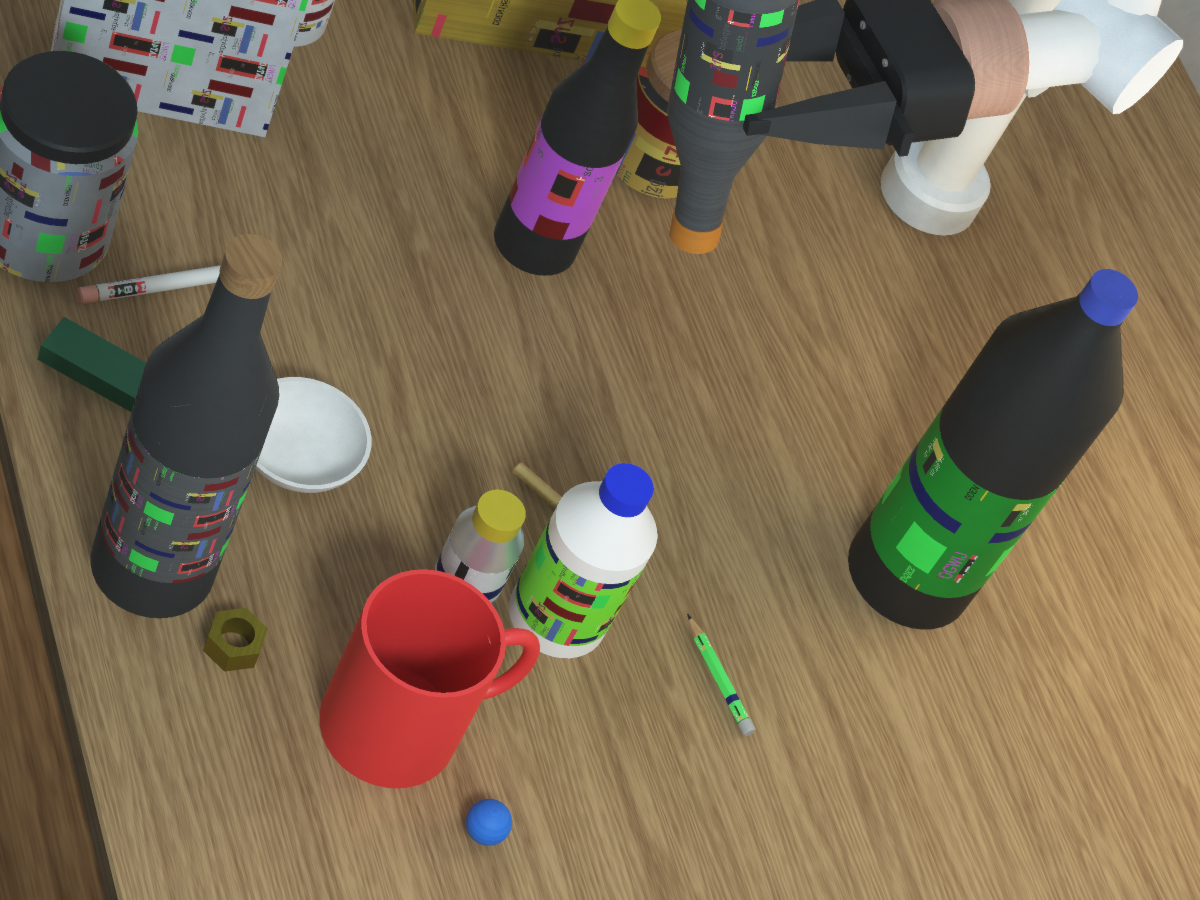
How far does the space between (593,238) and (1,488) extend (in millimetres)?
964

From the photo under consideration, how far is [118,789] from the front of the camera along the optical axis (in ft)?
5.190

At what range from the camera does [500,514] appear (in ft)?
5.457

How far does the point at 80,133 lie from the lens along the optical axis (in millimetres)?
1680

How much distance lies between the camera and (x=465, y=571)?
168.4 centimetres

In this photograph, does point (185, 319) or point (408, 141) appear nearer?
point (185, 319)

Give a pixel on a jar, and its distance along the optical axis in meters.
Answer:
(62, 163), 1.682 meters

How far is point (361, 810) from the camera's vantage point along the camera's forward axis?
1622 millimetres

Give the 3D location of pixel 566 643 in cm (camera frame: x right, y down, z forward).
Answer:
(-2.1, 12.0, 171.3)

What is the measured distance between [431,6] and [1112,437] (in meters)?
0.577

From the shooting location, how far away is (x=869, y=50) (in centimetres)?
158.3

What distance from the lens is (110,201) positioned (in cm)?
173.0

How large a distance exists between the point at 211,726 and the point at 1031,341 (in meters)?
0.535

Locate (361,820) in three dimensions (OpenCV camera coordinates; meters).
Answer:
(-0.139, 0.217, 1.618)

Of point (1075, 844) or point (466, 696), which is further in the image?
point (1075, 844)

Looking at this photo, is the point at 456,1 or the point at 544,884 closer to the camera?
the point at 544,884

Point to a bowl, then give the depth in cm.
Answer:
[314, 438], 176.2 cm

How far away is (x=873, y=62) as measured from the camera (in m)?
1.580

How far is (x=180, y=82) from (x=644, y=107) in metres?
0.319
